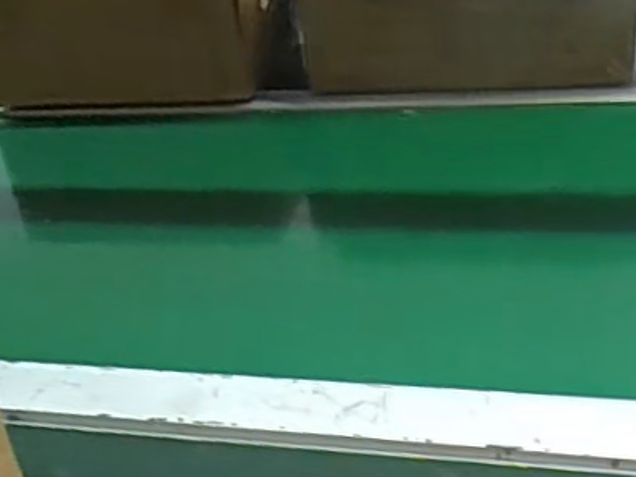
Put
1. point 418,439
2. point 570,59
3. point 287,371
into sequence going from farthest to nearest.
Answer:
1. point 287,371
2. point 570,59
3. point 418,439

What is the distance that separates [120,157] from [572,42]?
0.48 metres

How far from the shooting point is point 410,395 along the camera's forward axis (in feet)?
1.44

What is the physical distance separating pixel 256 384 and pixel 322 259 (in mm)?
469

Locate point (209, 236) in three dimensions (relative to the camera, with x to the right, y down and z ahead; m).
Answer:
(-0.112, -0.002, 0.956)

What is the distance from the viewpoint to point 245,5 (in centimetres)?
84.7

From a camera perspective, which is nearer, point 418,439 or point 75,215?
point 418,439

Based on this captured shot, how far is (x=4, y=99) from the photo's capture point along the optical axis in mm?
929

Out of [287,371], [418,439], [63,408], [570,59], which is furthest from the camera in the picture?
[287,371]

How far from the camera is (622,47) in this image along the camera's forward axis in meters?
0.78

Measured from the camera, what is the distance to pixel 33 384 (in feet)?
1.56

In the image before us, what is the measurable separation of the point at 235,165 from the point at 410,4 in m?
0.27

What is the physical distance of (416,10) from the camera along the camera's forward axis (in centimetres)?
80.3

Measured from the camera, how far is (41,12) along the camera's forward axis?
34.90 inches

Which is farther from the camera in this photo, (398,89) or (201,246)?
(201,246)

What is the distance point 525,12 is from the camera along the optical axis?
77.5 centimetres

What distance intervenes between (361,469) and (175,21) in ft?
1.85

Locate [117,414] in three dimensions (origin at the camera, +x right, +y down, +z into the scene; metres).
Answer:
(-0.097, 0.085, 0.452)

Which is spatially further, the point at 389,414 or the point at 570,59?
the point at 570,59

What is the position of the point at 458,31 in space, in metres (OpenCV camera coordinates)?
(0.124, -0.182, 0.799)

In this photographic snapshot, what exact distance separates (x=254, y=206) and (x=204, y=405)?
0.50 metres

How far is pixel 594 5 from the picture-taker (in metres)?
0.76

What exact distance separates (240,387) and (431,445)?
0.356 ft
